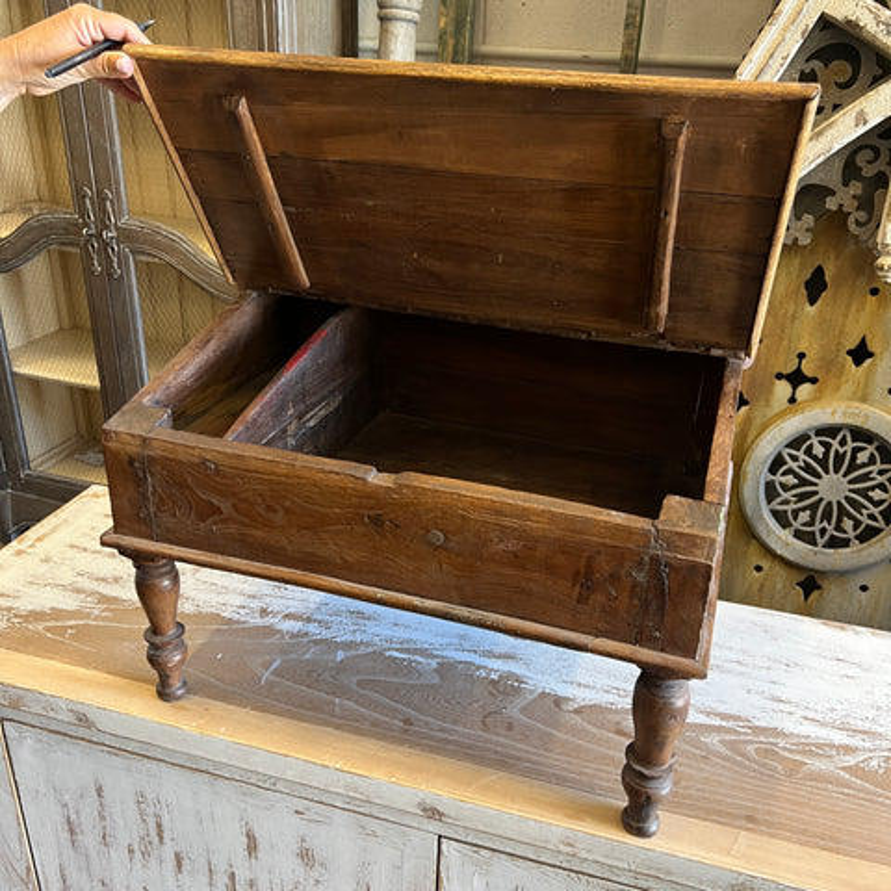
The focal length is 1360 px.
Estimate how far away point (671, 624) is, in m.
1.370
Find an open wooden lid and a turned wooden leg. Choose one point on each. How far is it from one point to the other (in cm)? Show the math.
Open wooden lid: at (490, 186), depth ≈ 150.8 cm
Turned wooden leg: at (652, 748), depth ≈ 144.2 cm
Gap in the image plane ≈ 63.3 cm
Depth gap = 150.8 - 144.2 = 6.6 cm
Straight-line distance = √(gap in the image plane² + depth gap²) = √(63.3² + 6.6²) = 63.6 cm
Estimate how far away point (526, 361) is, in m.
1.936
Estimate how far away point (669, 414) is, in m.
1.882
